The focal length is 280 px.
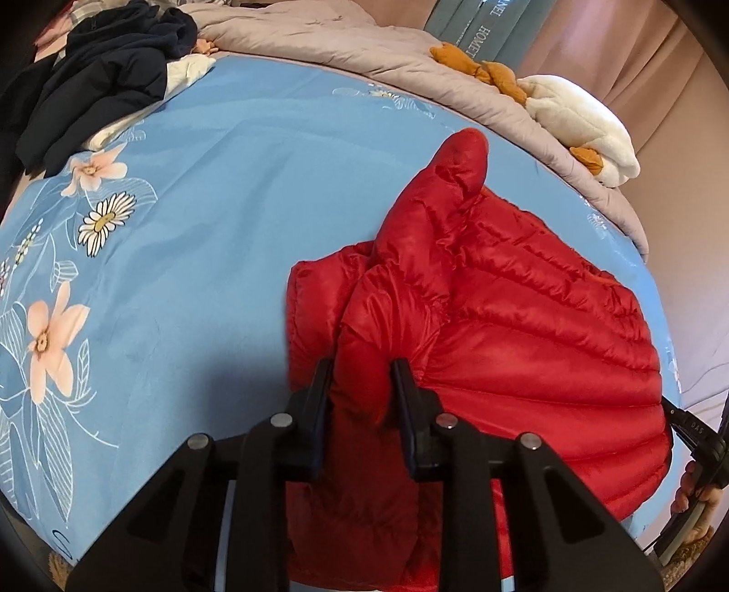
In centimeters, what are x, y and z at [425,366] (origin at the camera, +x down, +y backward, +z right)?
(3.6, -14.0, 3.2)

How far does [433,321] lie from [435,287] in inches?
0.68

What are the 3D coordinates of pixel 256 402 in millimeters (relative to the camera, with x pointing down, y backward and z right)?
(57, -137, -59)

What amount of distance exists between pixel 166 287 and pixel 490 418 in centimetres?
21.2

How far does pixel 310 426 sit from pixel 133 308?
0.15 metres

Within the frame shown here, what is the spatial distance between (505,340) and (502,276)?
46 mm

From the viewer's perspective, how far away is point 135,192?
173 mm

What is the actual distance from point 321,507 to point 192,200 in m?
0.23

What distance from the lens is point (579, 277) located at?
20.1 centimetres

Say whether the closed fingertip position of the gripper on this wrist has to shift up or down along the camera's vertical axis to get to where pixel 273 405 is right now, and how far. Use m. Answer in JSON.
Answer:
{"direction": "down", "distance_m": 0.024}

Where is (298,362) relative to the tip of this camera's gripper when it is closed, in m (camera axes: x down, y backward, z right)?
(-0.003, -0.003, -0.033)

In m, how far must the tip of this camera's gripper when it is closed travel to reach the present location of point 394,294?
0.04

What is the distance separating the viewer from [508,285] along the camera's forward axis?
16.7 cm

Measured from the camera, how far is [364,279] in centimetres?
12.6

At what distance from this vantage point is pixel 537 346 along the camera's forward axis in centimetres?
15.5

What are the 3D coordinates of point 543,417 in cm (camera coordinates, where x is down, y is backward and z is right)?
(7.4, -13.6, 11.1)

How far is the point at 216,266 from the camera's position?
0.17 meters

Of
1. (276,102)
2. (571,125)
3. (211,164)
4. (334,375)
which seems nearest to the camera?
(334,375)

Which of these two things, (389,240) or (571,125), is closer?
(389,240)

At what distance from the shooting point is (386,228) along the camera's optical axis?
141 millimetres

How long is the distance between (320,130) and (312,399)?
0.30m

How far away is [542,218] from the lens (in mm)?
351

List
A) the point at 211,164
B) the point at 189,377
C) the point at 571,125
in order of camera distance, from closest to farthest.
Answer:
the point at 189,377 < the point at 211,164 < the point at 571,125

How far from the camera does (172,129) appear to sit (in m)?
0.22

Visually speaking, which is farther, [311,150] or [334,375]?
[311,150]

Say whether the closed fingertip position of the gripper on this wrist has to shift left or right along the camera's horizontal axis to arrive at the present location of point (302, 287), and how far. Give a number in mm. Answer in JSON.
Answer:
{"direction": "left", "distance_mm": 31}

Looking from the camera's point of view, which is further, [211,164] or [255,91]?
[255,91]
